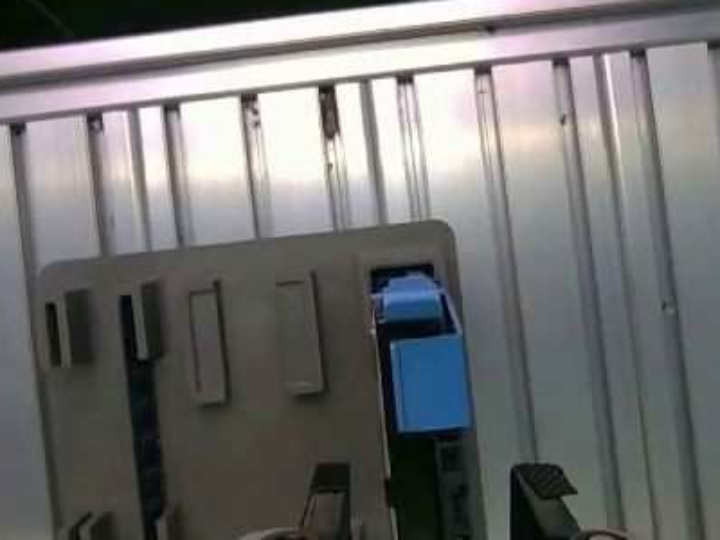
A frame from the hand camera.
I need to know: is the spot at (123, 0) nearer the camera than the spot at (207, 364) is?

no

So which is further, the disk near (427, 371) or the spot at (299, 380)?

the spot at (299, 380)

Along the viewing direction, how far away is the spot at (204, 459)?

359 mm

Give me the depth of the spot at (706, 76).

350 mm

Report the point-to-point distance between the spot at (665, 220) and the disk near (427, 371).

213 mm

